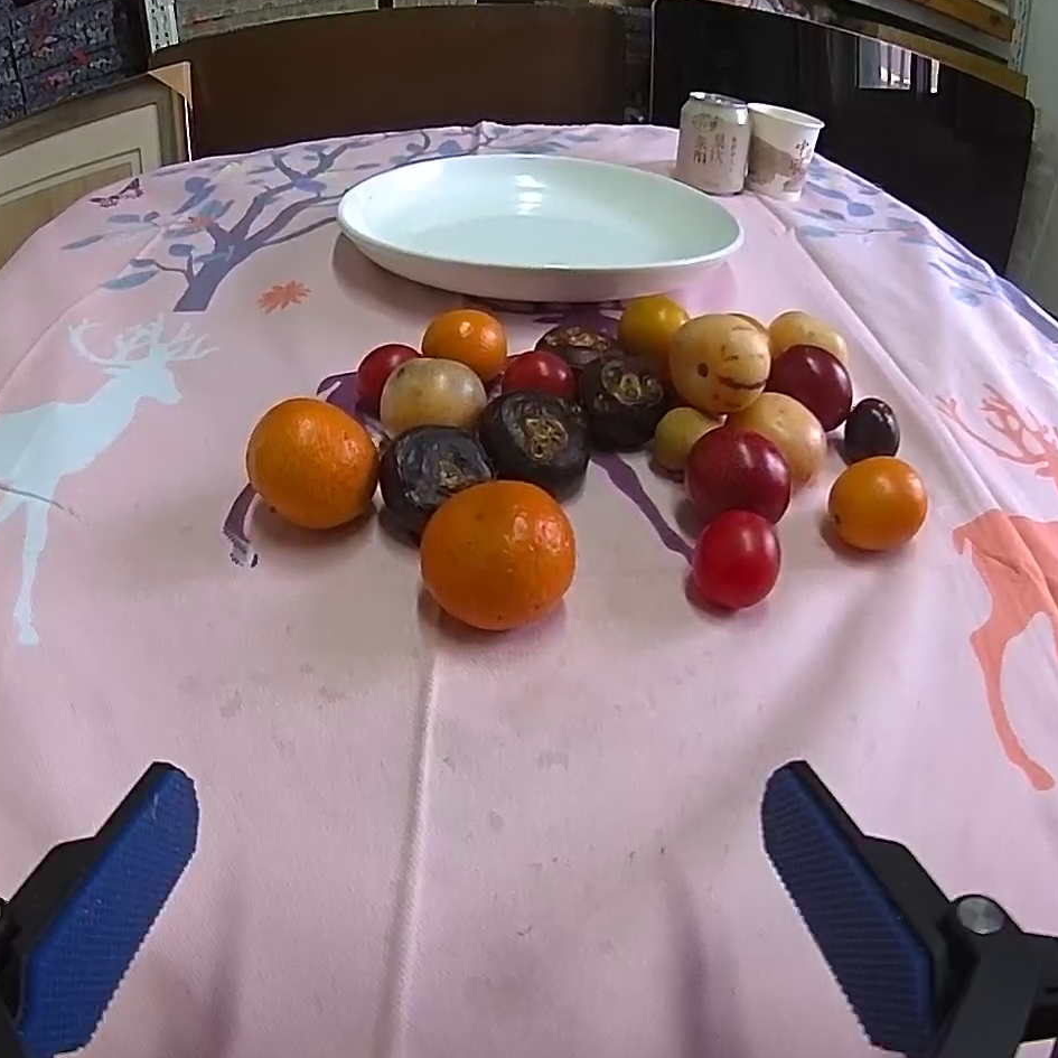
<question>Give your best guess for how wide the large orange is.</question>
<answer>~4.6 cm</answer>
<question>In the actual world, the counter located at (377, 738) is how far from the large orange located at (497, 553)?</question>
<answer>~6.2 cm</answer>
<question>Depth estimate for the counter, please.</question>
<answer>~18.8 cm</answer>
